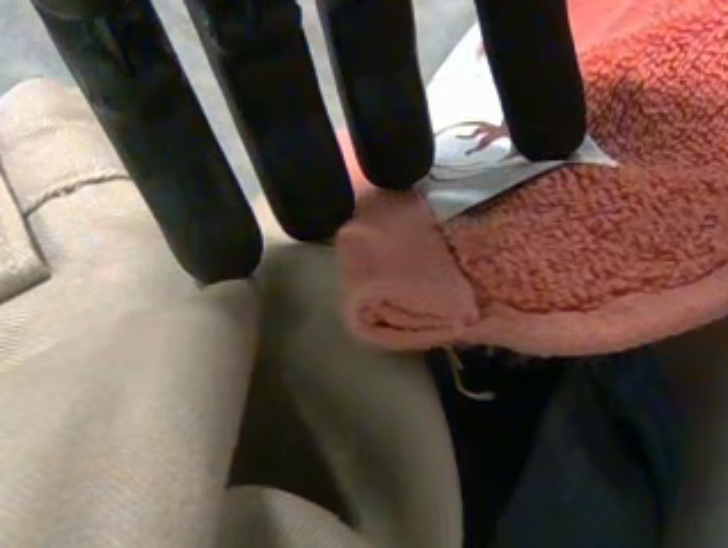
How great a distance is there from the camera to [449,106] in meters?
0.52

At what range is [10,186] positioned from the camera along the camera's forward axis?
16.0 cm

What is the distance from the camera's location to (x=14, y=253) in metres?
0.15

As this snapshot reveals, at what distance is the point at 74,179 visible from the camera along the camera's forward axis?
15.9 centimetres

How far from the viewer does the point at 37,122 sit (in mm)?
171

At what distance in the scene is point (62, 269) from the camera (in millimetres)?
143
